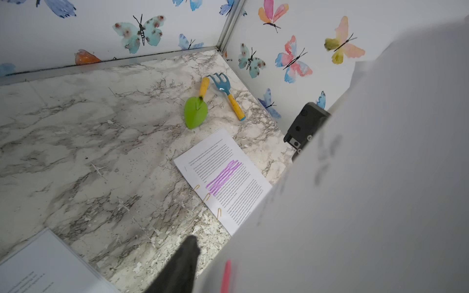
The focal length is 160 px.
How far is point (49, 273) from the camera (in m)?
0.257
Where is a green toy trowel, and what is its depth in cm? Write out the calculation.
Position in the image: (196, 110)
Edge pixels: (186, 102), (205, 103)
Apparent span = √((205 − 186)² + (103 − 102)²) = 19 px
Real span ≈ 6.0 cm
Depth = focal length × real span / apparent span = 160 × 6.0 / 19 = 50.5 cm
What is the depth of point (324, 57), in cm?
57.8
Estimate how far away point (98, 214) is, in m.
0.314
